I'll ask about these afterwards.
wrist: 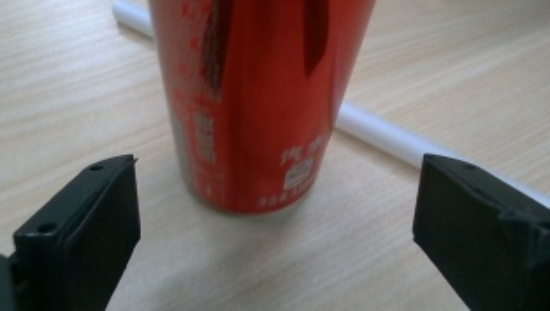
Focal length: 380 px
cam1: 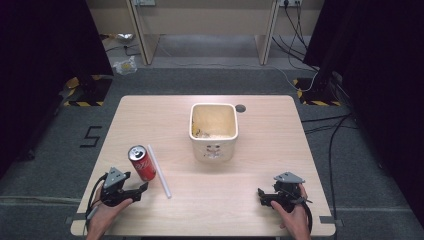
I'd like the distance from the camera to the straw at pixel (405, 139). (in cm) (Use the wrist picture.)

It's roughly 16.2 cm from the lens.

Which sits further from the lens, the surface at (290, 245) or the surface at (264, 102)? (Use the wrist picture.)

The surface at (290, 245) is deeper.

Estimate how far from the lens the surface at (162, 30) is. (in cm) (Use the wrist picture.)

The depth is 8.7 cm.

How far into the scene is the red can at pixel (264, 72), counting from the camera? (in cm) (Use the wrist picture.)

I'd estimate 8.7 cm.

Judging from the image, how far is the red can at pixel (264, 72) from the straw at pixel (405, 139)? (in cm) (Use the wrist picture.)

Looks like 9.5 cm.

